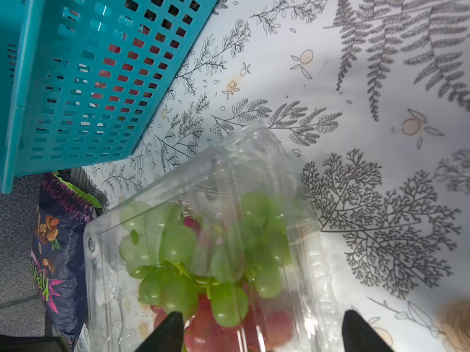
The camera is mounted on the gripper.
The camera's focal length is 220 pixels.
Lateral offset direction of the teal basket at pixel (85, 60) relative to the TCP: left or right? From what I can see, left.
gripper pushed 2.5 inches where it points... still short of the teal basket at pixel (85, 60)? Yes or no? yes
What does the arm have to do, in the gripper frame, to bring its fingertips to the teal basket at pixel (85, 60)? You'd move 4.9 inches to the left, 3.9 inches up and 4.6 inches forward.
